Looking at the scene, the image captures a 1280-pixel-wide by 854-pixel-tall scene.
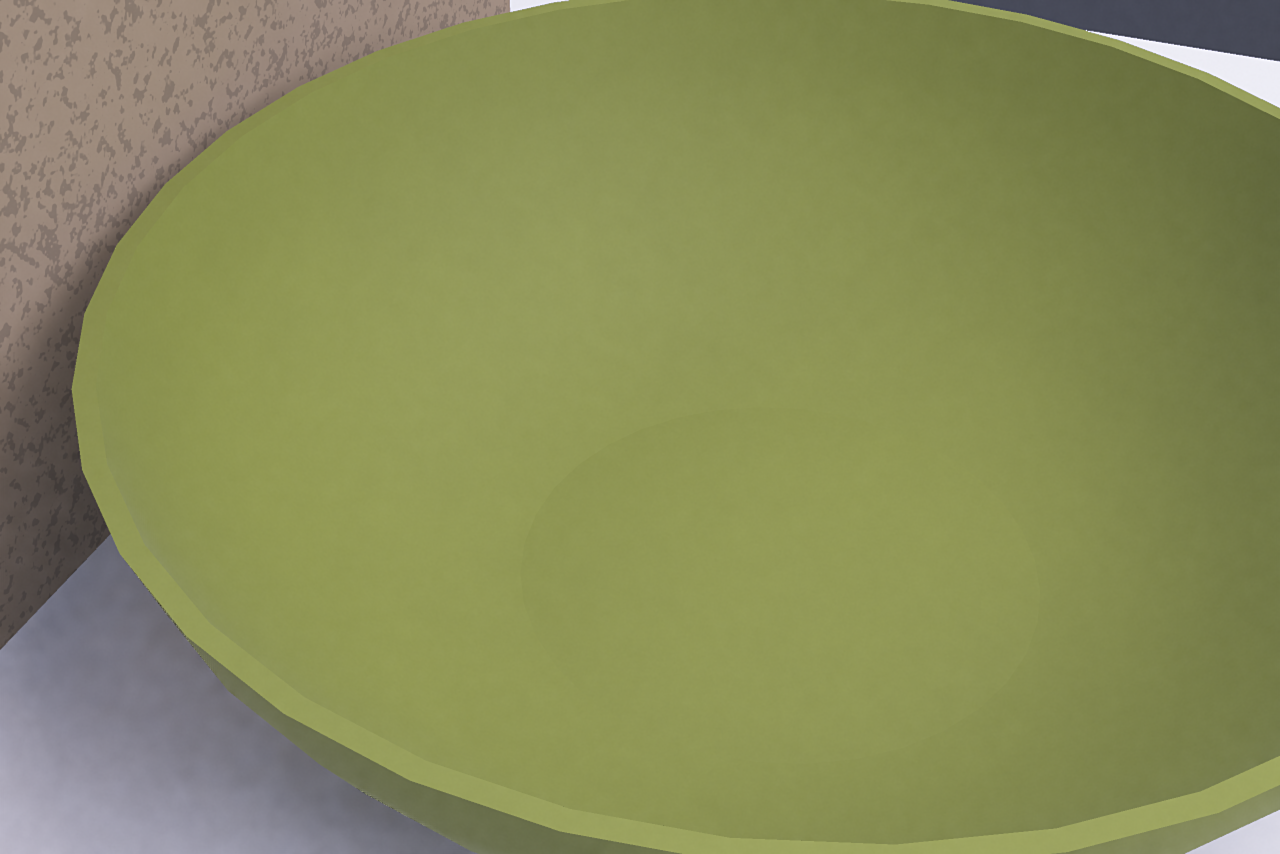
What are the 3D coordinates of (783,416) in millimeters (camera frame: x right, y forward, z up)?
(24, 321, 2)

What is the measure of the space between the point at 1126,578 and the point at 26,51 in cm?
17.4

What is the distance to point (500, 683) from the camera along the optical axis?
27.1 centimetres

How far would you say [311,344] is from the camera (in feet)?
0.99

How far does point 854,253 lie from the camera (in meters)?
0.34

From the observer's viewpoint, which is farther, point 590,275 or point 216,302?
point 590,275

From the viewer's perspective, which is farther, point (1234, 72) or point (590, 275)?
point (1234, 72)

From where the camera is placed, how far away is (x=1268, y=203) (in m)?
0.30

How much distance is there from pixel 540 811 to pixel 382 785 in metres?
0.02

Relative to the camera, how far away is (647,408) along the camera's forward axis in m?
0.32

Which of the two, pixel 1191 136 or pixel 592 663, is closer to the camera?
pixel 592 663

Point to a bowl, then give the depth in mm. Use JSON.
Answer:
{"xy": [725, 430], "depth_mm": 318}

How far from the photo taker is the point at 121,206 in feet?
0.93

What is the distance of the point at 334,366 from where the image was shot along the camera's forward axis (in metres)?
0.30

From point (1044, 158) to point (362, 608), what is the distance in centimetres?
14.2

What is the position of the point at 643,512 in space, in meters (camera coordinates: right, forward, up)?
(0.001, 0.302, -0.013)

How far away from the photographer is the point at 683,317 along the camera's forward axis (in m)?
0.33
